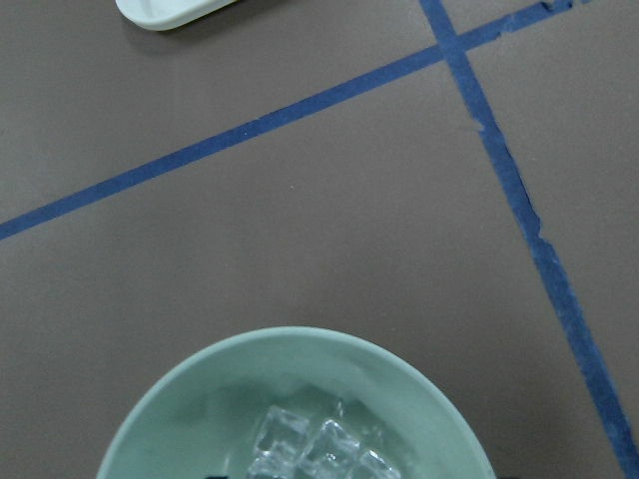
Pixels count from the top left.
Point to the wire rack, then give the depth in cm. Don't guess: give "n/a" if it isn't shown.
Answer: n/a
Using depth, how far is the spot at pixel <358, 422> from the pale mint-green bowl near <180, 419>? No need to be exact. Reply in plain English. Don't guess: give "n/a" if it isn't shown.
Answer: From the spot at pixel <358, 422> to the pale mint-green bowl near <180, 419> it is 7 cm.
